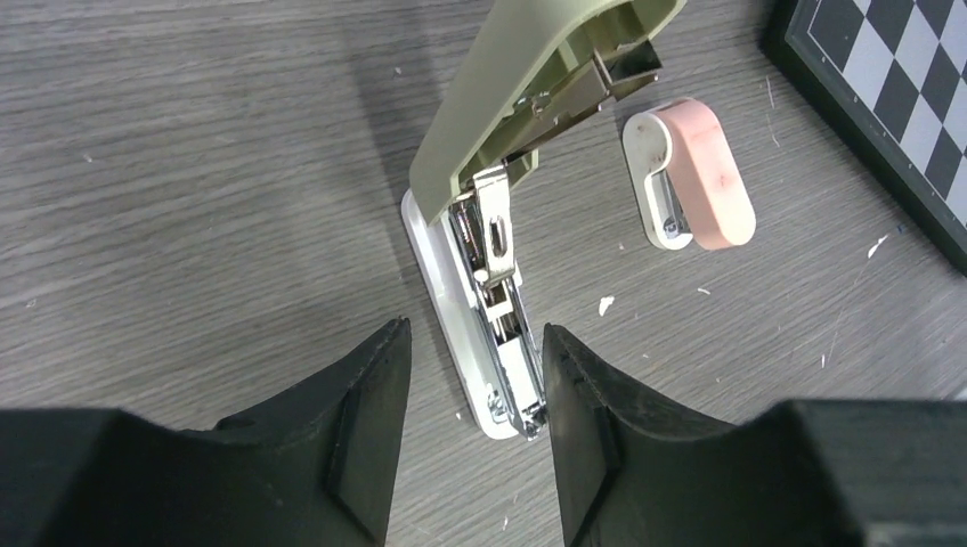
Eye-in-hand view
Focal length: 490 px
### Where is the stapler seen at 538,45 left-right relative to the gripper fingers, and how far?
Right 1.2 cm.

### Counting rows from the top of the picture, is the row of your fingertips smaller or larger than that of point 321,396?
Smaller.

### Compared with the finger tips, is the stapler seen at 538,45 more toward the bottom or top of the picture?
Top.

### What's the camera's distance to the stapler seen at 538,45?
Approximately 8.5 cm.

